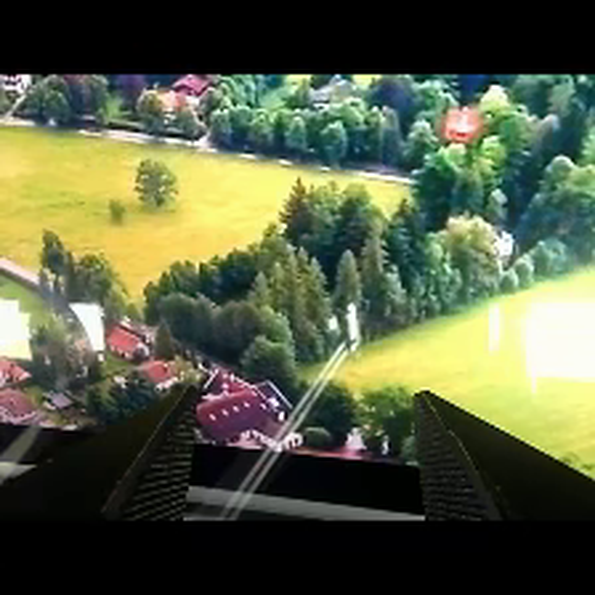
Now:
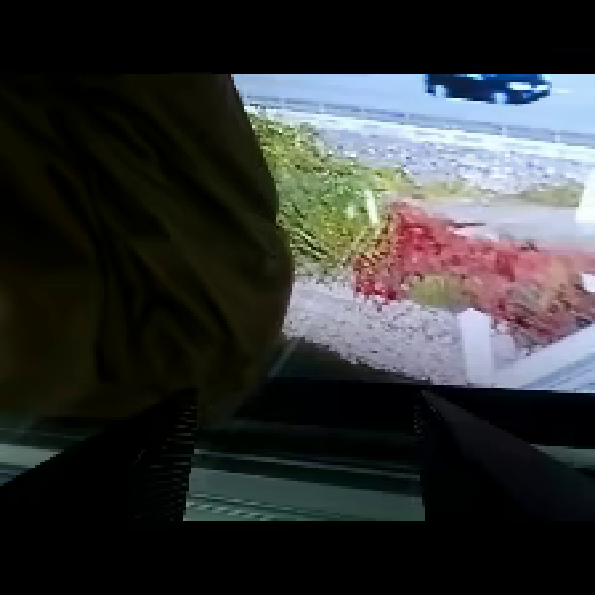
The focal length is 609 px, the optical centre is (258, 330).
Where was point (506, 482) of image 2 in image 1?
on the gripper
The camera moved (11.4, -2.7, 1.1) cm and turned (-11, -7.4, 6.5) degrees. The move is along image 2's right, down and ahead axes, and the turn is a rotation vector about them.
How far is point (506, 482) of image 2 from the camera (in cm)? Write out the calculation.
Match in image 1: it moves with the camera, so can't triangulate
Depth by eye ≈ 13.1 cm
